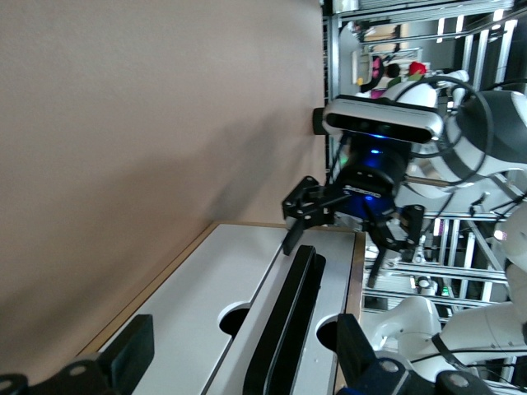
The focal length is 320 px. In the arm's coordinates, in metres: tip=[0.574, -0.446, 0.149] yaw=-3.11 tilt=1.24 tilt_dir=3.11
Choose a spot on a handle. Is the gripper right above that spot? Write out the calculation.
Handle: pixel (287, 329)
Spot straight below the gripper: (35, 286)
Gap right in the image: about 0.090 m
Gap up in the image: about -0.055 m
Image right, in the arm's axes = (cos(yaw), sin(yaw)) = (cos(-3.11), sin(-3.11)) = (-1.000, -0.032)
Image up, in the arm's axes = (-sin(yaw), cos(yaw)) = (0.032, -1.000)
Move = gap right * image right + gap up * image up = 0.090 * (-1.000, -0.032) + (-0.055) * (0.032, -1.000) = (-0.092, 0.052) m
Goal = tip + move = (0.574, -0.446) + (-0.092, 0.052) = (0.482, -0.394) m
Distance to move = sqrt((-0.092)^2 + 0.052^2) = 0.106 m
Lined up (within 0.02 m)? 0.106 >= 0.02, so no
